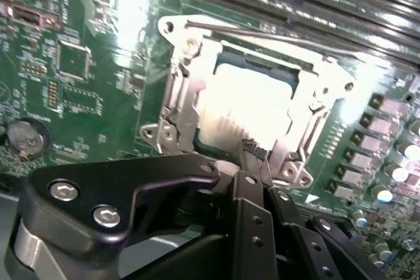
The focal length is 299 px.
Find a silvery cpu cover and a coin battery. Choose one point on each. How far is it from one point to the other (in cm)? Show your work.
Silvery cpu cover: pixel (182, 98), depth: about 15.2 cm
Coin battery: pixel (25, 135), depth: about 16.5 cm
Gap in the image plane: about 9.2 cm
Depth gap = 16.5 - 15.2 = 1.3 cm
Straight-line distance = sqrt(gap in the image plane^2 + depth gap^2) = sqrt(9.2^2 + 1.3^2) = 9.3 cm
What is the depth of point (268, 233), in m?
0.091
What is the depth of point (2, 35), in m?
0.149
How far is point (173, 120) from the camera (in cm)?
15.7
